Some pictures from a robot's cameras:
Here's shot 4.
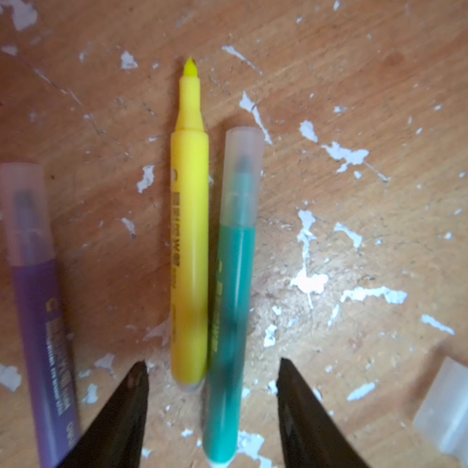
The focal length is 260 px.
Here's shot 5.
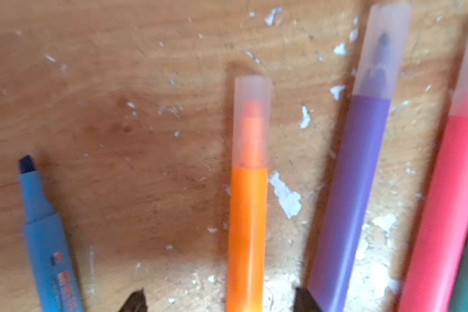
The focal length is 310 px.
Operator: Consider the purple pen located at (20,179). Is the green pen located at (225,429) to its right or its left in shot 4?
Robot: Right.
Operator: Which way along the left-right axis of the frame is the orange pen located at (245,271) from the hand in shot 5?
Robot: Right.
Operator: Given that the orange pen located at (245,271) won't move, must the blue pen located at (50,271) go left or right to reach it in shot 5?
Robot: Right.
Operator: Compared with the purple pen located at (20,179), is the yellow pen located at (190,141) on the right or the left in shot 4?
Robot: Right.
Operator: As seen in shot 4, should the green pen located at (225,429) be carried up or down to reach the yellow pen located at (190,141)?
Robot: Up.
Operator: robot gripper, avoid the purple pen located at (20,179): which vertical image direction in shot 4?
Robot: Down.
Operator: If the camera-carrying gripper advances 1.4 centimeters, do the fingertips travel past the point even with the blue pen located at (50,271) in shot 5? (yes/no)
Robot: No.
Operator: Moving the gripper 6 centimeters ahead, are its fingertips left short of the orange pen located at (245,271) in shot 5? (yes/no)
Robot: No.
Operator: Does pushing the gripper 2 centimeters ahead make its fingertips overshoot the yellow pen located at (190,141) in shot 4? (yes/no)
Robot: No.
